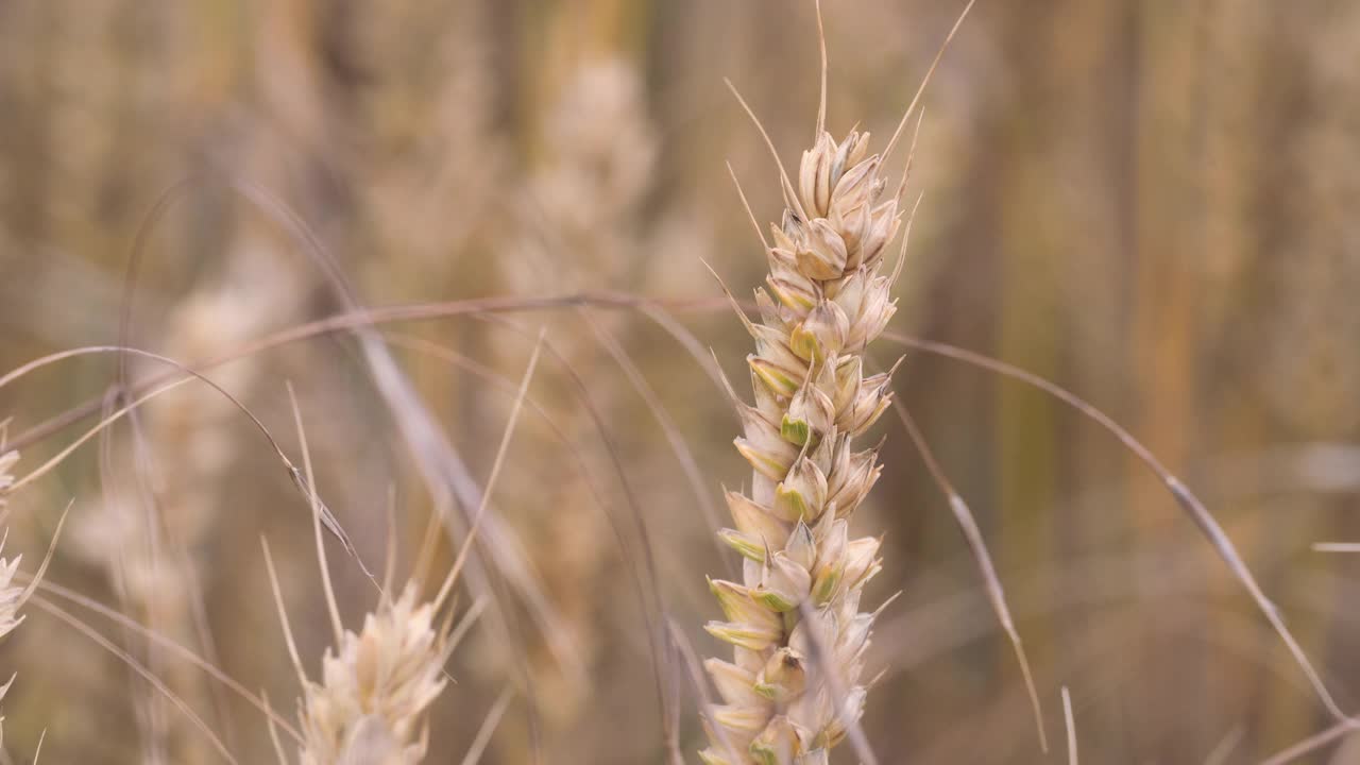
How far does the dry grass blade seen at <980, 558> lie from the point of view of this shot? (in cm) 16.9
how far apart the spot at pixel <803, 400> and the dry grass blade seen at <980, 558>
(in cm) 2.9
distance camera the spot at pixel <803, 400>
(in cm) 15.2
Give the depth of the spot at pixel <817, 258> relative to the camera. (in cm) 15.3
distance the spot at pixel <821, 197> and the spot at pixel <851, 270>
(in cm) 0.7
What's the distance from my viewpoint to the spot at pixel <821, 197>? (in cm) 15.5
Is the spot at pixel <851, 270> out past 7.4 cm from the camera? yes
